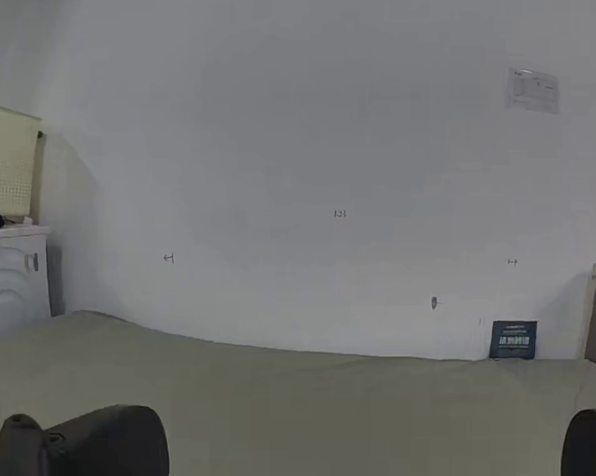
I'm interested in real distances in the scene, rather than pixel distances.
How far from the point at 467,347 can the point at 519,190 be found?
582 mm

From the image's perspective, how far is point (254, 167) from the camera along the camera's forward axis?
4.052 feet

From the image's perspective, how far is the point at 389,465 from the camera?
54.5cm

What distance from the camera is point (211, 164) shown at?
1270 mm

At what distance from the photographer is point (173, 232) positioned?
1311 mm

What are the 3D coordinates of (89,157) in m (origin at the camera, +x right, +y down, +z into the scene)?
(-0.935, -0.346, 1.397)

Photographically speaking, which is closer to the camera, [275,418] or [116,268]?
[275,418]

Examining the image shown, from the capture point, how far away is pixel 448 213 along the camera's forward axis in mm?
1103

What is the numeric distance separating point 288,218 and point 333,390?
1.936ft

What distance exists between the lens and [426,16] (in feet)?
3.566

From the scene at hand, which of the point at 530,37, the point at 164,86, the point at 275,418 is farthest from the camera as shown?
the point at 164,86

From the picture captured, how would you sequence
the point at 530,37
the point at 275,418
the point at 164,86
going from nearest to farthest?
the point at 275,418
the point at 530,37
the point at 164,86

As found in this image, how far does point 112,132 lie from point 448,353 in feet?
5.190

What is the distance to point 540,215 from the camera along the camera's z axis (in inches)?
40.59

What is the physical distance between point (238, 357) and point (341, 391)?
0.367 m

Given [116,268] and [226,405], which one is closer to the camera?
[226,405]

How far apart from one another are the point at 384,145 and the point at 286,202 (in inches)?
15.13

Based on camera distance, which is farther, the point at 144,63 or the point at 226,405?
the point at 144,63

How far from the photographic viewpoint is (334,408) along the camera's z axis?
76.2 cm

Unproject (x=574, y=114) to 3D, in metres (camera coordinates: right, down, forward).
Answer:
(0.997, -0.475, 0.982)

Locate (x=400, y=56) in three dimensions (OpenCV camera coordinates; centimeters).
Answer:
(33.9, -64.8, 111.5)

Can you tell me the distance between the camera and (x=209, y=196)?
4.180 ft

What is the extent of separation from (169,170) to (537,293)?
1432mm
